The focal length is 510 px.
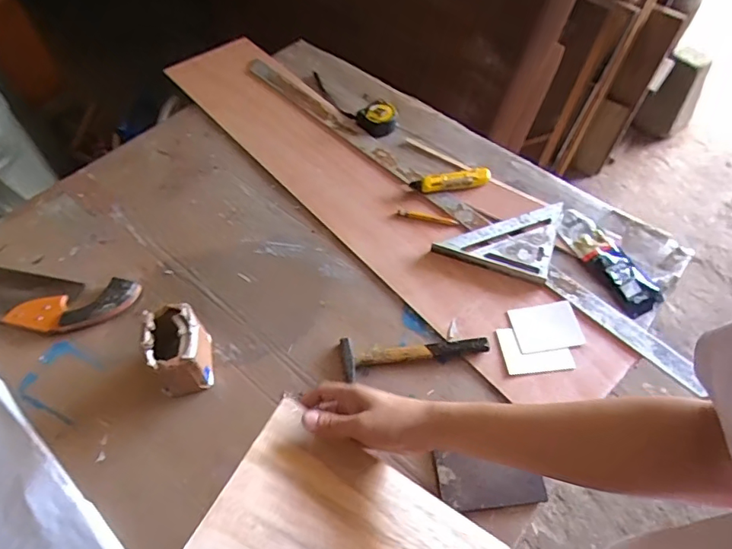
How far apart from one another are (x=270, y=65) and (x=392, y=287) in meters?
0.62

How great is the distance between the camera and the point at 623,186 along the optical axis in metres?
1.97

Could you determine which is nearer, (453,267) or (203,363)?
(203,363)

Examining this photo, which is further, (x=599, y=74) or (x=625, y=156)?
(x=625, y=156)

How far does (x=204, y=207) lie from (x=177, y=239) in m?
0.07

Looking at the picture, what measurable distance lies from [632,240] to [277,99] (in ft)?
2.31

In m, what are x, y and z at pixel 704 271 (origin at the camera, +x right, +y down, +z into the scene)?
(1.178, -0.009, 1.751)

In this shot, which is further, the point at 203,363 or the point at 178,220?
the point at 178,220

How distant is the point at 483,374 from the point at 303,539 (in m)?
0.34

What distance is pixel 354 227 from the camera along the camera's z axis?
83.7cm

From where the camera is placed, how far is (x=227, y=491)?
0.46 m

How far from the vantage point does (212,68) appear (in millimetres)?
1088

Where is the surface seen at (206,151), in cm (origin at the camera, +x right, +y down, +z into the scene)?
(-29.2, -22.5, 93.2)

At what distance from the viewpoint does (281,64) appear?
109.1 centimetres

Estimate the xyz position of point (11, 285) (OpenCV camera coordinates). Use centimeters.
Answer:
(-53.4, 1.7, 77.0)

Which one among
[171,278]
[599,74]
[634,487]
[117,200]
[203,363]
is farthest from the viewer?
[599,74]

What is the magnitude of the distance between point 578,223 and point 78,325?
0.79 metres

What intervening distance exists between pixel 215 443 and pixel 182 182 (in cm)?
46.7

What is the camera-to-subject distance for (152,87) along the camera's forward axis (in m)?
1.64

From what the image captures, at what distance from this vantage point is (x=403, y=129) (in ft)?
3.19

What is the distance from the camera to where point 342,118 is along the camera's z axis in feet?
3.24

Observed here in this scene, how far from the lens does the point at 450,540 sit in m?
0.52

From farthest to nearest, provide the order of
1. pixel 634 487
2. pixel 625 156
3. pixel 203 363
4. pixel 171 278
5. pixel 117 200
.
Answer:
pixel 625 156
pixel 117 200
pixel 171 278
pixel 203 363
pixel 634 487
